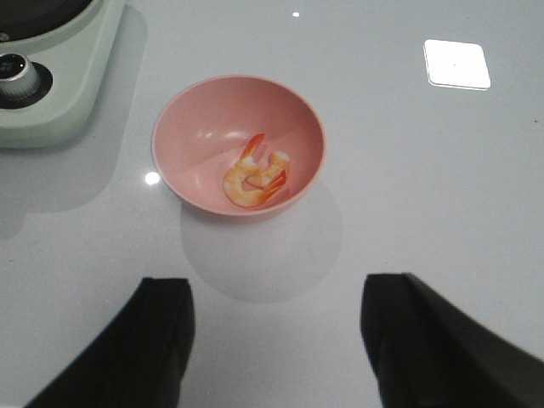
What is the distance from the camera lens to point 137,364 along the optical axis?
77 millimetres

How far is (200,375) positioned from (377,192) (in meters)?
0.209

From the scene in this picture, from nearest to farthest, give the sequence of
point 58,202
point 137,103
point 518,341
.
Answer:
point 518,341 → point 58,202 → point 137,103

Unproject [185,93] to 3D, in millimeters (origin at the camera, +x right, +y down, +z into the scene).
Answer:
(-68, -82, 342)

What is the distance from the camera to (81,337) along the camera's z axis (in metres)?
0.300

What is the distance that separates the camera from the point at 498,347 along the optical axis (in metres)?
0.075

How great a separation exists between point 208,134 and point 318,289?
16.2 centimetres

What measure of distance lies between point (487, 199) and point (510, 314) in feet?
0.335

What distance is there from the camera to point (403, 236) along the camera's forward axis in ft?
1.159

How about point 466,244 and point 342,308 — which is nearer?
point 342,308

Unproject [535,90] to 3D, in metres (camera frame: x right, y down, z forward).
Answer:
(0.282, -0.110, 0.449)

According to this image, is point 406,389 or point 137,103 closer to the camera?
point 406,389

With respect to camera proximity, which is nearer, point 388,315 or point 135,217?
point 388,315

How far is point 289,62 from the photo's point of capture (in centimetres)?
45.0

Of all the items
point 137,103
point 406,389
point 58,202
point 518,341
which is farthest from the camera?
point 137,103

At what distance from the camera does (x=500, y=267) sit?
1.129 feet

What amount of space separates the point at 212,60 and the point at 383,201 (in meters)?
0.231

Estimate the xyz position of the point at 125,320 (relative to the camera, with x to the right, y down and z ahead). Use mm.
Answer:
(-30, 27, 88)

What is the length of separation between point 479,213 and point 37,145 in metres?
0.376

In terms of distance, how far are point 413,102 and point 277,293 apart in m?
0.246

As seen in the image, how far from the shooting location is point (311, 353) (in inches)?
11.92

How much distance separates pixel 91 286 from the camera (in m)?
0.319

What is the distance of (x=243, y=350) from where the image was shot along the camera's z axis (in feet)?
0.988
